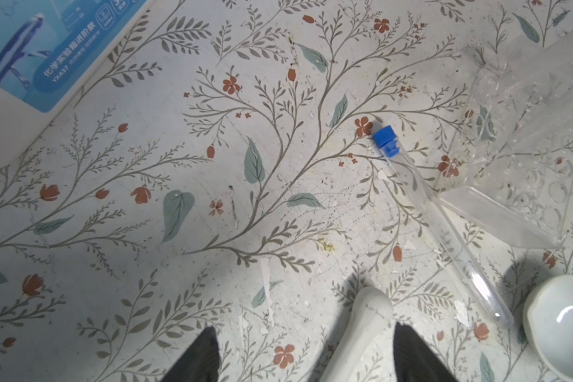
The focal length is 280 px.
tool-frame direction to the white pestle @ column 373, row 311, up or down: down
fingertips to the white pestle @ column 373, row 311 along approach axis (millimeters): 60
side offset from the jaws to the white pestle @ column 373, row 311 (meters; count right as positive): +0.04
